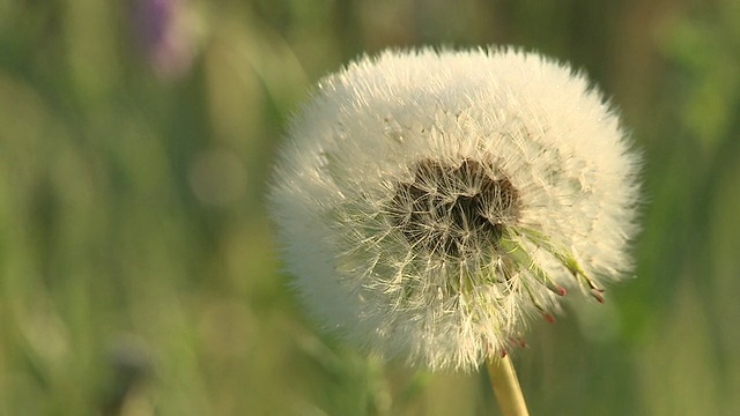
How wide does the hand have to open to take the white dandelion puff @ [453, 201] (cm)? 4.4 centimeters or so.
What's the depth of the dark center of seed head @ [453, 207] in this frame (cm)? It's 21.0 centimeters away.
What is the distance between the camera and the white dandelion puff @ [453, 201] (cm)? 20.8 centimeters, roughly.
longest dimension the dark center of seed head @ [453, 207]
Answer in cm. My estimate is 1.6 centimeters.
